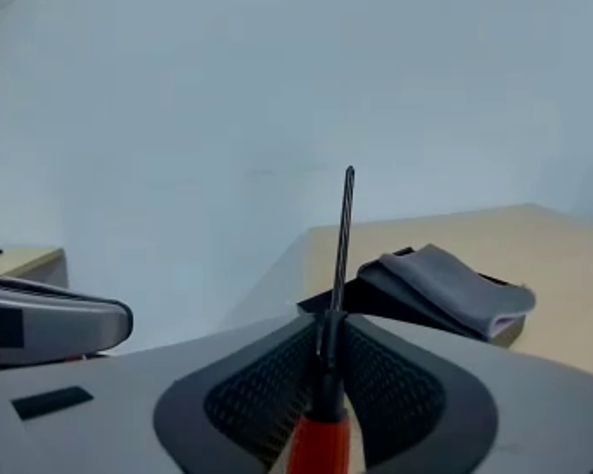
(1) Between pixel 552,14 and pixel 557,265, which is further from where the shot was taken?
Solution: pixel 552,14
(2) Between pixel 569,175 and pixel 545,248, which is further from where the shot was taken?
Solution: pixel 569,175
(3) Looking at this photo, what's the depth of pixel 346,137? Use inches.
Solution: 33
